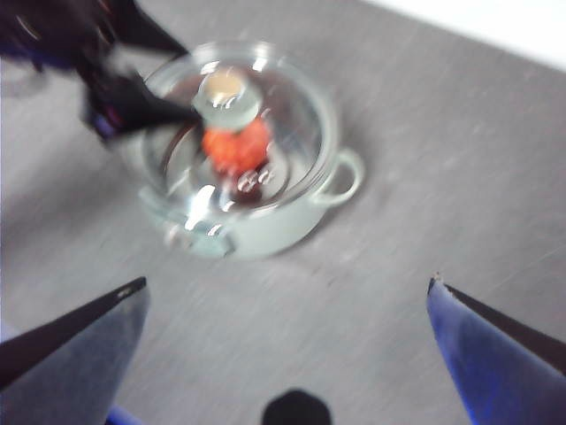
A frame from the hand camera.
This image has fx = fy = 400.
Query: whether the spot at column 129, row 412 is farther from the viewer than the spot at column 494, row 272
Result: no
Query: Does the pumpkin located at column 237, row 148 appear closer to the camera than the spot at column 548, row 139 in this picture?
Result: yes
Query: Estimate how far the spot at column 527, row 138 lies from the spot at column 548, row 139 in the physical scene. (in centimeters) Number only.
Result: 3.2
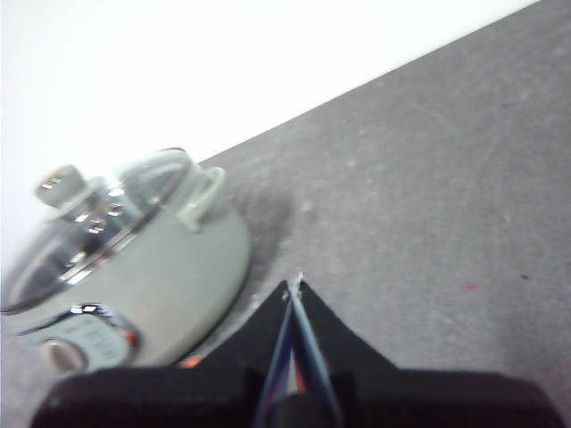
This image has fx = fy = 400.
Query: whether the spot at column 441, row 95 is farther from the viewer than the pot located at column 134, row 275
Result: yes
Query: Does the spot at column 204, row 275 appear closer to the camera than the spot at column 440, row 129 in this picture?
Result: yes
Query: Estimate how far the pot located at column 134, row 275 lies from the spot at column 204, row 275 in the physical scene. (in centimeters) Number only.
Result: 6.6
